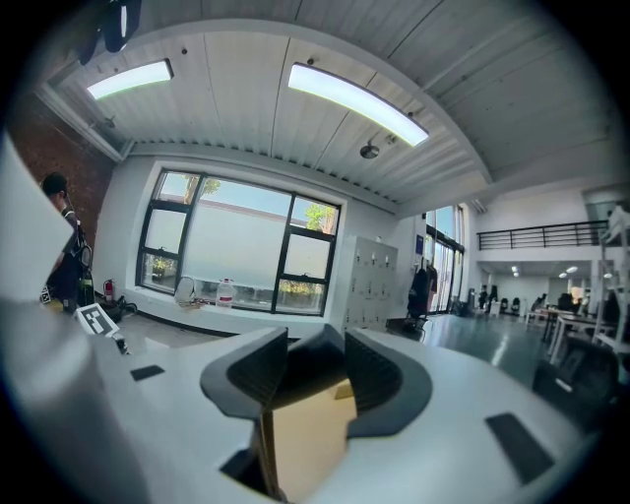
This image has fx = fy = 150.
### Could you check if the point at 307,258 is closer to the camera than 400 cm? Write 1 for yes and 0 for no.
1

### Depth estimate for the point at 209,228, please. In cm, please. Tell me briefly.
Maybe 212 cm.

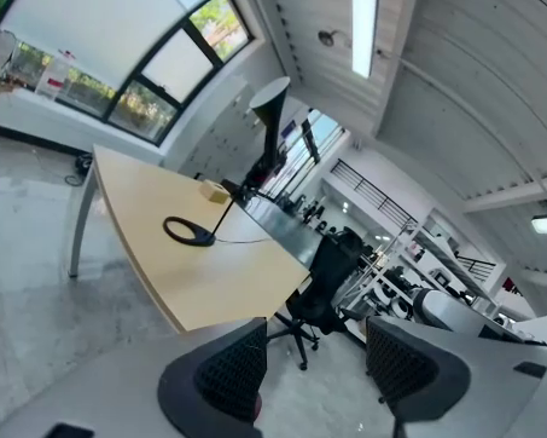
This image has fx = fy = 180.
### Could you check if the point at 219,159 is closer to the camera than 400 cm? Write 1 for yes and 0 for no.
1

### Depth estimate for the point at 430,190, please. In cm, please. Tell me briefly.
Maybe 225 cm.

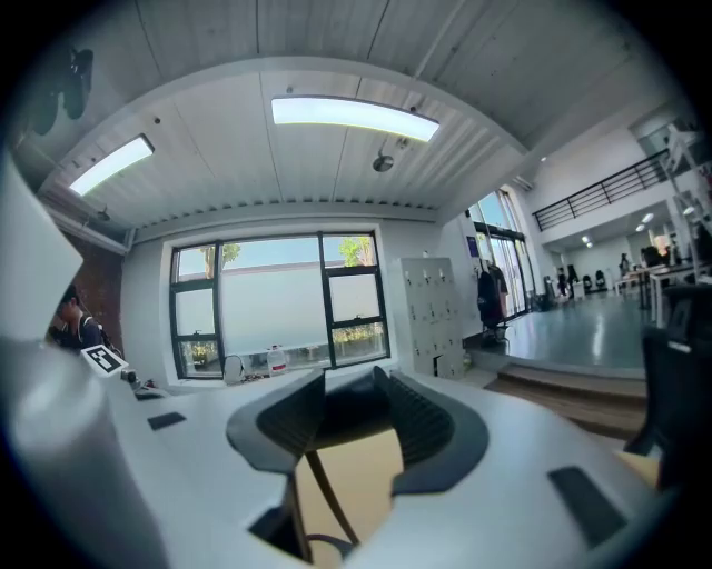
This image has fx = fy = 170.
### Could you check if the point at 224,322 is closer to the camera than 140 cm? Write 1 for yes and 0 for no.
0

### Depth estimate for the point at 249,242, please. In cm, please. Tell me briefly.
Maybe 235 cm.

